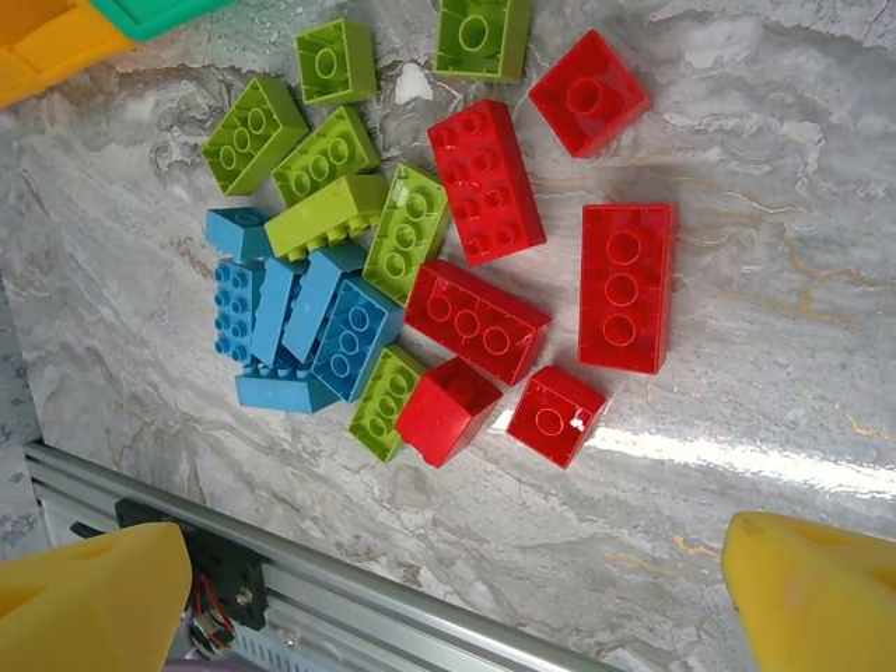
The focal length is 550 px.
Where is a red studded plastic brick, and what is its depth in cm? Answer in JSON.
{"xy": [473, 143], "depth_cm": 23.1}
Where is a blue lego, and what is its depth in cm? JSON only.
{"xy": [234, 230], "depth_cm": 30.4}
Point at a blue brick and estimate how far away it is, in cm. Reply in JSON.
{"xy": [366, 321], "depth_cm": 29.2}
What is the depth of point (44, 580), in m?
0.071
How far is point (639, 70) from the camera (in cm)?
20.8
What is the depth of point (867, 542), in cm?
7.6
